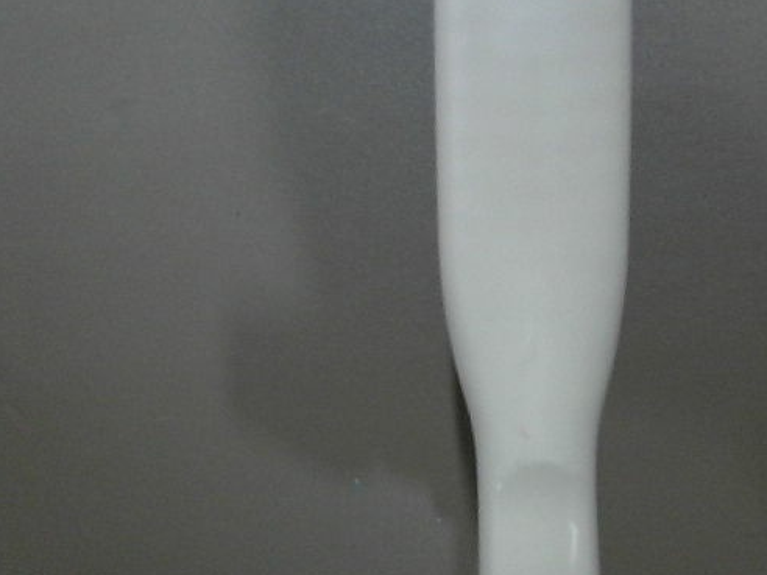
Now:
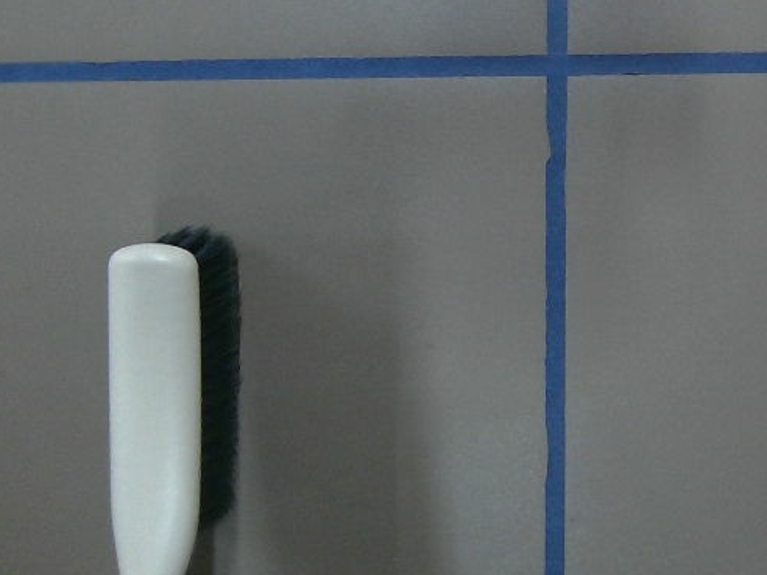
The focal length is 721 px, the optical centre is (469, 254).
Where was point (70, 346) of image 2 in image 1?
[262, 42]
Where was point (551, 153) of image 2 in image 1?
out of view
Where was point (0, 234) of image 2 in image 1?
out of view
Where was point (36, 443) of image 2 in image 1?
[203, 225]
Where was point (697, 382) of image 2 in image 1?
out of view
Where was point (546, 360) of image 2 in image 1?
out of view
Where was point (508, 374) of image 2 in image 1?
out of view
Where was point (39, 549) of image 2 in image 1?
[213, 421]
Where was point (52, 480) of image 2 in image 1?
[233, 291]
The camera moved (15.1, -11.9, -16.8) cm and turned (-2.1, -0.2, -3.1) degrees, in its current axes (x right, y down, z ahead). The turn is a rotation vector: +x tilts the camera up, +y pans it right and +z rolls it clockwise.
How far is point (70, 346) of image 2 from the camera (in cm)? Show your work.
Match in image 1: (262, 42)
Lens distortion: small
Corrected for the turn = (262, 42) rotated by (2.1, 0.2, 3.1) degrees = (275, 2)
Shift in y = 2 - 346 = -344 px
Pixels from centre = 2 - 254 = -252 px
Depth = (focal length × move down - pixels from centre × move ahead) / shift = (721 × (-11.9) - (-252) × (-16.8)) / (-344) = (-8579.9 - 4233.6) / (-344) = -12813.5 / (-344) = 37.2 cm
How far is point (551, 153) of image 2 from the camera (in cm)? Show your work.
Match in image 1: out of view, so can't triangulate
Estimated depth ≈ 35.2 cm
